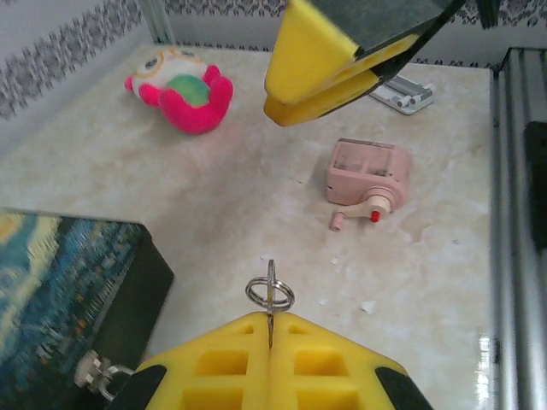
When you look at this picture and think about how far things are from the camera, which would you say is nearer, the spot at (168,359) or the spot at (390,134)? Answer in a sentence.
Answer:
The spot at (168,359) is nearer the lens.
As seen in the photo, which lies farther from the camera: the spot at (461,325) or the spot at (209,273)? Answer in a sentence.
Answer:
The spot at (209,273) is the more distant one.
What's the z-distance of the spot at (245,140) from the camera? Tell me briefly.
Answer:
Approximately 19.6 in.
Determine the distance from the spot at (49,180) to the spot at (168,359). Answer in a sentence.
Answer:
My estimate is 20.9 in.
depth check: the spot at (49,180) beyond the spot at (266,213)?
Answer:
yes
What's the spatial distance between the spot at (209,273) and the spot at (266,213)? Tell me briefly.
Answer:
roughly 3.9 in
